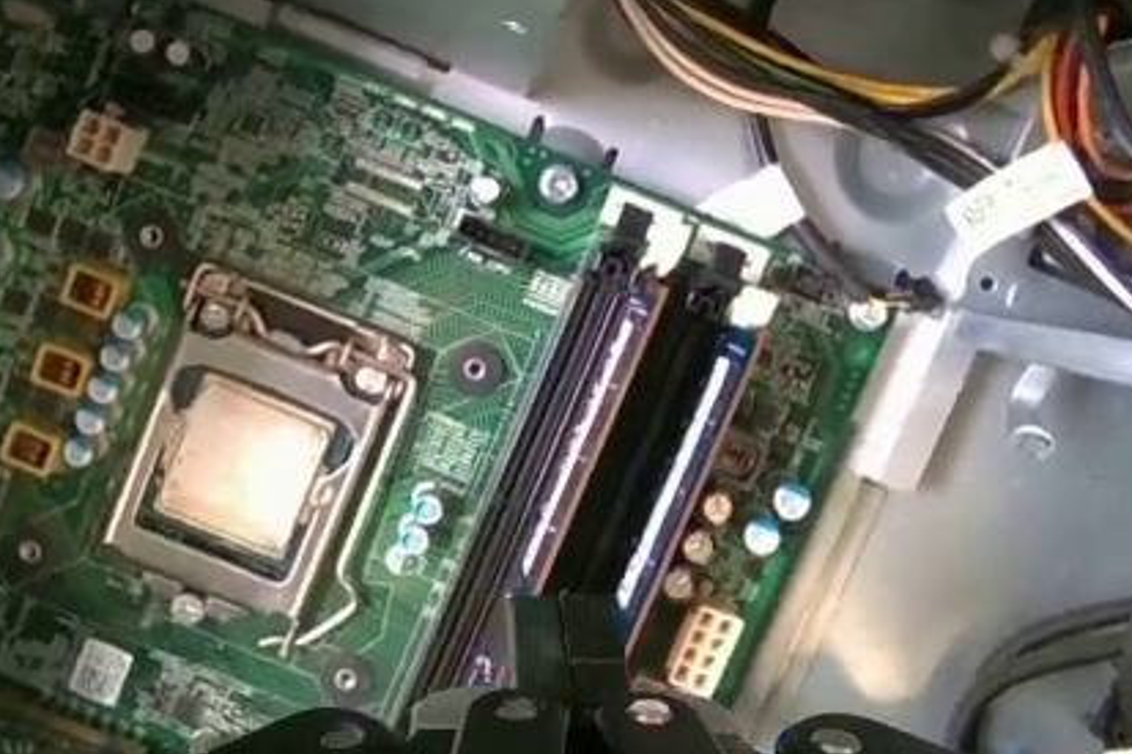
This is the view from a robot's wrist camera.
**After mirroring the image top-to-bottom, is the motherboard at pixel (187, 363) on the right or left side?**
left

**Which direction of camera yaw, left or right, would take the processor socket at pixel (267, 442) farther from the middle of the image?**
right

